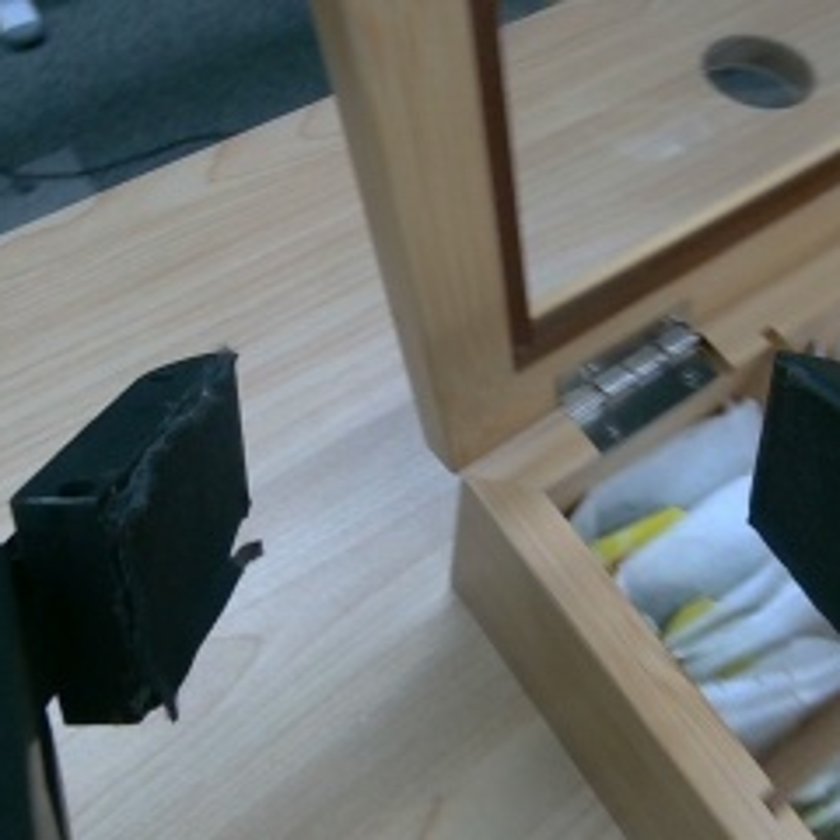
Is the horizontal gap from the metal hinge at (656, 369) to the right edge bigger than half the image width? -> No
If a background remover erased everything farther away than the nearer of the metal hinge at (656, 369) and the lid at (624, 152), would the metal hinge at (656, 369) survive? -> Yes
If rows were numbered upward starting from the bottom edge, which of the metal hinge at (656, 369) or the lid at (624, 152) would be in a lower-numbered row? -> The metal hinge
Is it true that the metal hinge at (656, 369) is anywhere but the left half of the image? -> Yes
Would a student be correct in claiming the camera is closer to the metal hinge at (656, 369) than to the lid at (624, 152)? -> Yes
